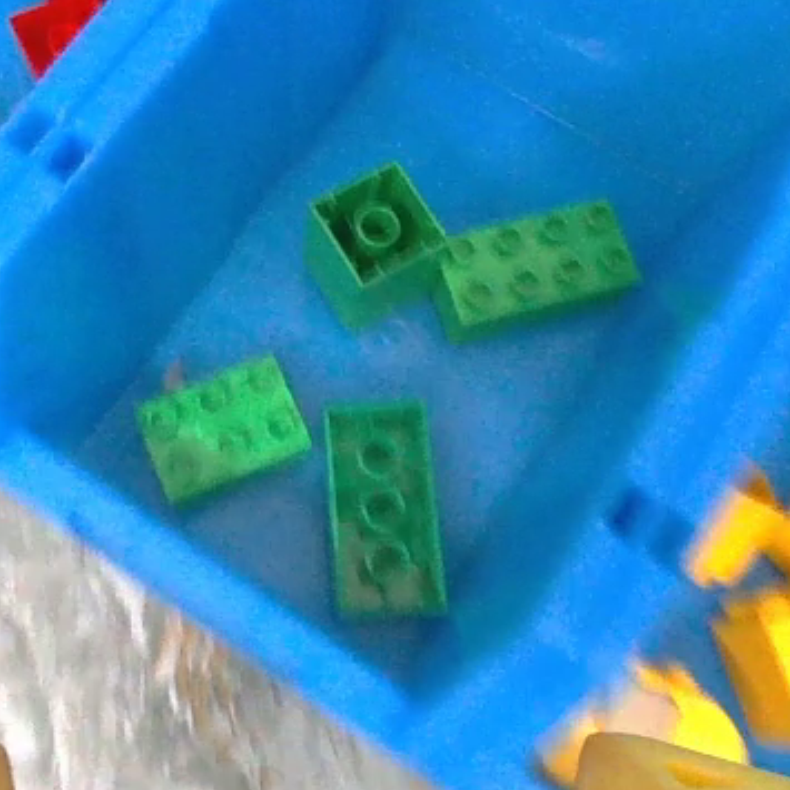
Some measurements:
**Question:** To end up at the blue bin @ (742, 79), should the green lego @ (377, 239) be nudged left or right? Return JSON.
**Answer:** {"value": "right"}

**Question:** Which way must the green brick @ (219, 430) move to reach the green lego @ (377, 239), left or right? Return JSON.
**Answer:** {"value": "right"}

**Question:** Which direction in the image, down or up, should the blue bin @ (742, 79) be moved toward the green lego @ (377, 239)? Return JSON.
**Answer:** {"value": "down"}

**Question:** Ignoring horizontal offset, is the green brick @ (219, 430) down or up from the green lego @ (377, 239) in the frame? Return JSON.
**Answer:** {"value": "down"}

